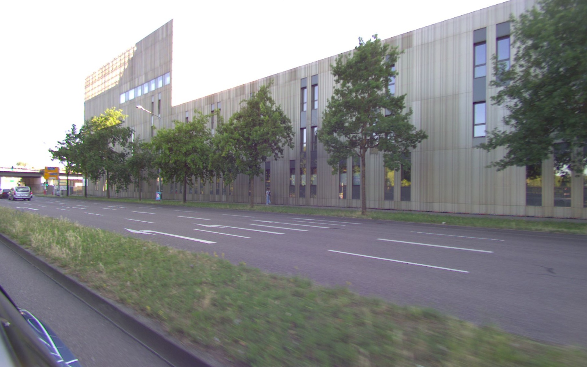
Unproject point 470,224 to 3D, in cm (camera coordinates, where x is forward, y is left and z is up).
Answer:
(1379, -824, -183)

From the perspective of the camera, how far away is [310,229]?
1191 centimetres

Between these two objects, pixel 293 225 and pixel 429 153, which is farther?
pixel 429 153

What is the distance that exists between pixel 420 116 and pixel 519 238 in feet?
46.2

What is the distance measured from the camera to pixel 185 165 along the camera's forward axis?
101ft

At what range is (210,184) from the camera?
3933cm

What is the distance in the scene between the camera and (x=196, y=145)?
2843 centimetres

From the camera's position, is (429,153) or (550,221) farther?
(429,153)

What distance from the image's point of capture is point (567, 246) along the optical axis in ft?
29.4

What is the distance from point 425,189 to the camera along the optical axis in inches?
883

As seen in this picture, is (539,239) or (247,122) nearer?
(539,239)

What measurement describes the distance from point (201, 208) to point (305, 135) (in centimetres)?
1176

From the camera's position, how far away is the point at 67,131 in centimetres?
4766

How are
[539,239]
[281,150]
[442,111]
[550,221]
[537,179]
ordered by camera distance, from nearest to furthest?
1. [539,239]
2. [550,221]
3. [537,179]
4. [442,111]
5. [281,150]

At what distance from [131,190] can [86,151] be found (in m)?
14.4

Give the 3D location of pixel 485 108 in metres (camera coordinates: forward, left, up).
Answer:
(22.34, -14.38, 5.28)

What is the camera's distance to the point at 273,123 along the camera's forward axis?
75.6 ft

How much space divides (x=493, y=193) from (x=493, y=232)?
9066 millimetres

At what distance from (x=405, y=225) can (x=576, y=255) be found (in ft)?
24.6

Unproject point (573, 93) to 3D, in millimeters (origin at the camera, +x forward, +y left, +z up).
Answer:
(10900, -10152, 3098)

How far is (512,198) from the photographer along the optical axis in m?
19.0

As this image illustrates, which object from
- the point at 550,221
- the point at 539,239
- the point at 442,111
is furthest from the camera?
the point at 442,111

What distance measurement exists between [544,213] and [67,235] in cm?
2309
